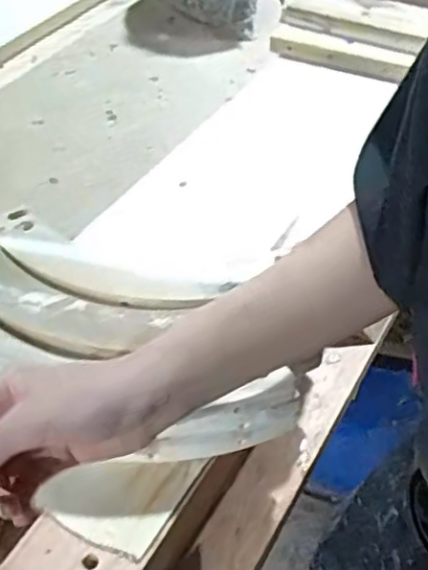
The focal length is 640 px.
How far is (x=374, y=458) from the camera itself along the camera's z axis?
114.4cm

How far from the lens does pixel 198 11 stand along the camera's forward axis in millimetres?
1023

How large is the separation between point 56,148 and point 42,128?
0.044 meters

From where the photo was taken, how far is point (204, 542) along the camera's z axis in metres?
0.444

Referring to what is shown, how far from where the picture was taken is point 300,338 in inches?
13.98

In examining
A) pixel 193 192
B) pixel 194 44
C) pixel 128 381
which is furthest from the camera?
pixel 194 44

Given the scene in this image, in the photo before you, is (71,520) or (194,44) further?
(194,44)

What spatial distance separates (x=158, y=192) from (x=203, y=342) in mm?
375

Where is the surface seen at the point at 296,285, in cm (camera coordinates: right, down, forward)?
(4.5, 0.2, 35.0)

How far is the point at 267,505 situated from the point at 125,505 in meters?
0.110

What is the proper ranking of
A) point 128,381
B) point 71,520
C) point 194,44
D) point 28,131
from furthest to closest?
point 194,44
point 28,131
point 71,520
point 128,381

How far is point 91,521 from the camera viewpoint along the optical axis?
409 mm

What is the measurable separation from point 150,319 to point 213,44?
0.674 metres

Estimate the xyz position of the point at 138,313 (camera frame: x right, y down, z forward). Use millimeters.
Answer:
(-54, 23, 464)

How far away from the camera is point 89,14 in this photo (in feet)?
3.523

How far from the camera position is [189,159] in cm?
71.0

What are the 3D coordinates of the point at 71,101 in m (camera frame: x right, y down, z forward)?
(-0.191, -0.241, 0.909)

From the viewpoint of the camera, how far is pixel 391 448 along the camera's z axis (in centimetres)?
113.1

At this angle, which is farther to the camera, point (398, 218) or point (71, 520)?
point (71, 520)

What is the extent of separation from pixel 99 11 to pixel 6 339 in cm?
80.0

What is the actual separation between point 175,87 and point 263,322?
666 millimetres

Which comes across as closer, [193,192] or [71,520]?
[71,520]

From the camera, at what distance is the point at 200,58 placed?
985 millimetres
